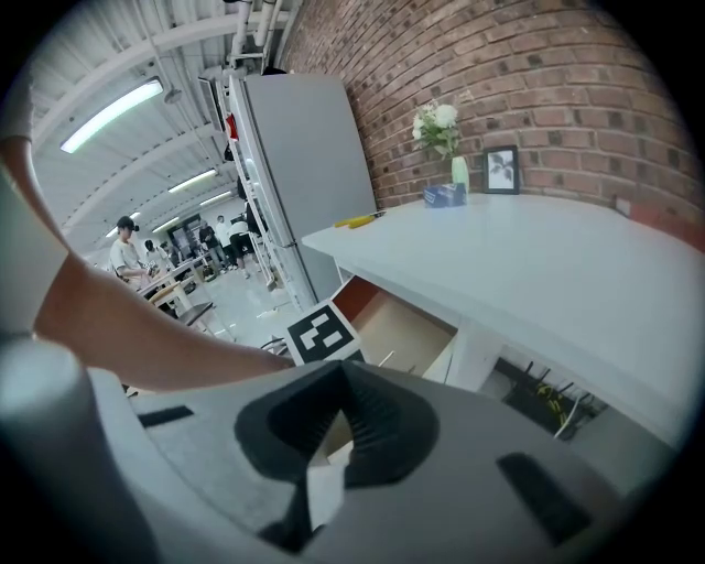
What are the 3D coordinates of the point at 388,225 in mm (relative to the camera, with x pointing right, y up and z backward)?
(71, 93, -263)

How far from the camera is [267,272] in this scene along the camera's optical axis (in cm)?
185.3

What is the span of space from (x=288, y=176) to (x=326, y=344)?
71.6 centimetres

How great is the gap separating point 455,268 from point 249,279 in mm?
3187

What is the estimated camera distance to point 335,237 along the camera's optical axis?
28.0cm

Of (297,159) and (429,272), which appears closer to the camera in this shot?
(429,272)

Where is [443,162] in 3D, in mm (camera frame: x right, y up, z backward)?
(377, 458, -506)

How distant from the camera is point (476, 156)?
1.297 ft

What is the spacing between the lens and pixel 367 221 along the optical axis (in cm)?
31.7

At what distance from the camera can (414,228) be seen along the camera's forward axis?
20.7cm

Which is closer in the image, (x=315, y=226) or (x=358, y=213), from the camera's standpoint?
(x=315, y=226)

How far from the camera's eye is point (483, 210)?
0.217 meters

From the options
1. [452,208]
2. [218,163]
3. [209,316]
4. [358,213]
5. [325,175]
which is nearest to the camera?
[452,208]

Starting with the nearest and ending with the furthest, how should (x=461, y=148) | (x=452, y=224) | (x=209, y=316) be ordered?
1. (x=452, y=224)
2. (x=461, y=148)
3. (x=209, y=316)

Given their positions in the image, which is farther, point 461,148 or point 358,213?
point 358,213

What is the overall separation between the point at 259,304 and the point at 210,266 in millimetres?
3078

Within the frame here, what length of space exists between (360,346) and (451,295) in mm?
94

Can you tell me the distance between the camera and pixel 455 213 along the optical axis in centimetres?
23.6

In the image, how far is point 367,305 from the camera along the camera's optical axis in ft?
1.524

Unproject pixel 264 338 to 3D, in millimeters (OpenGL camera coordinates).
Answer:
(-652, -465, -1248)

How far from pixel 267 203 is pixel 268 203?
0.94 inches

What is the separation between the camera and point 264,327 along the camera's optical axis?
138.4 centimetres

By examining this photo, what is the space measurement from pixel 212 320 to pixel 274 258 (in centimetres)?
147.7
